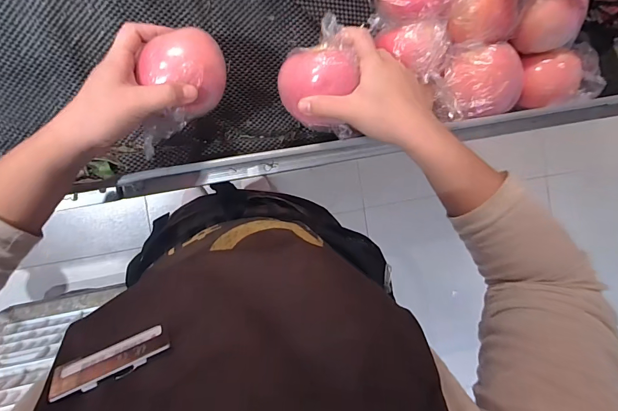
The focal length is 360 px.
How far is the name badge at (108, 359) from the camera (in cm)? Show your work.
Endpoints: (48, 389), (168, 338)
True size ≈ 8.3 cm
Size in the image = √((168 − 48)² + (389 − 338)²) = 130 px
Depth = focal length × true size ÷ size in the image = 360 × 8.3 ÷ 130 = 23.0 cm
